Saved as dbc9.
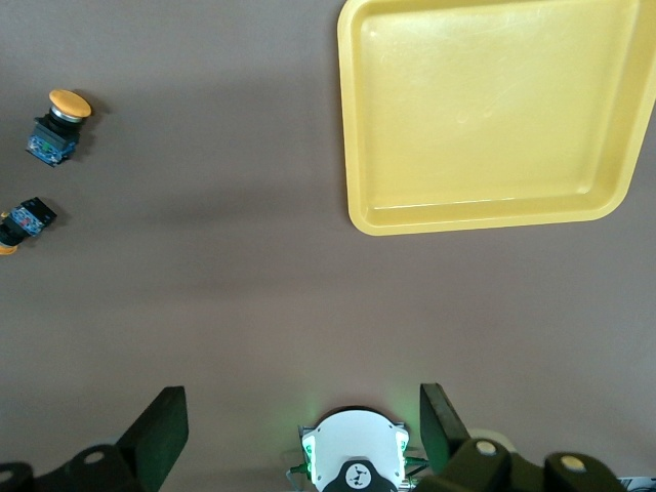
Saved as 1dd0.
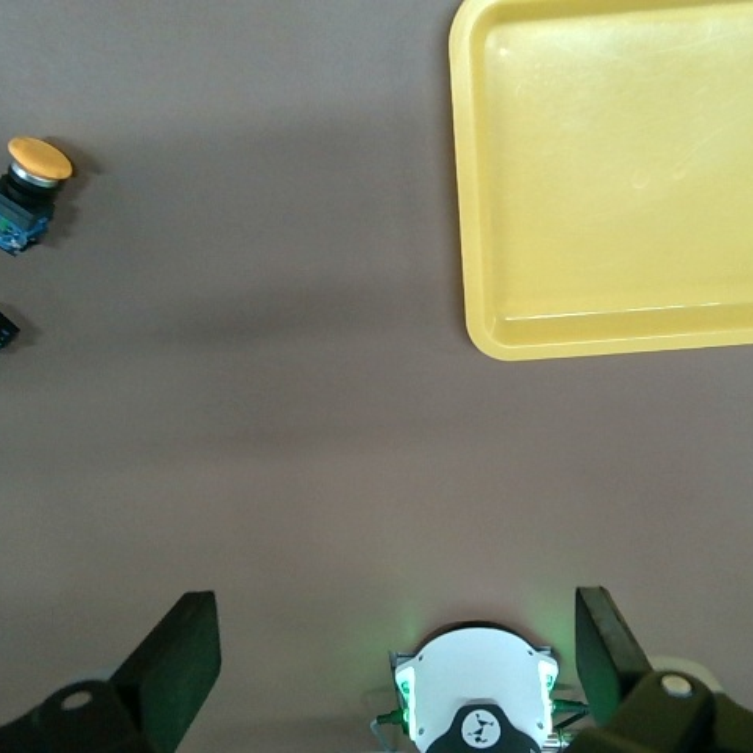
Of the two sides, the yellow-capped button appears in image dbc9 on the left.
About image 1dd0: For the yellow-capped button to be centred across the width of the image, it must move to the right.
